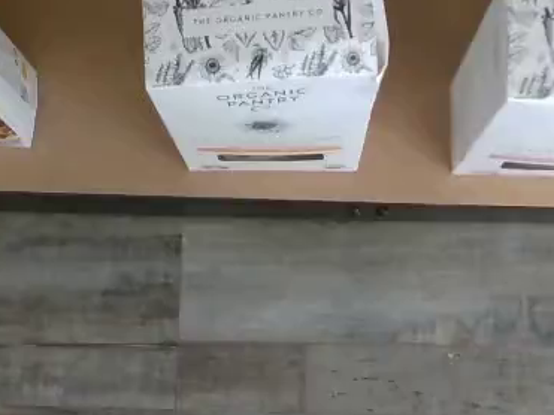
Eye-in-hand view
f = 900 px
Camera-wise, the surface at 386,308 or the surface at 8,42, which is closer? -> surface at 8,42
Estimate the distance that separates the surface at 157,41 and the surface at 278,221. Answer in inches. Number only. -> 10.5
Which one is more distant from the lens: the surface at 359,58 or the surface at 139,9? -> surface at 139,9
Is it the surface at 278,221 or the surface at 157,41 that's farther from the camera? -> surface at 278,221
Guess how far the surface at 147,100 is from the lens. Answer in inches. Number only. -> 25.6
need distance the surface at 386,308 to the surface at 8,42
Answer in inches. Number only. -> 13.1
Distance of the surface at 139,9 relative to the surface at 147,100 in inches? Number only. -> 2.7
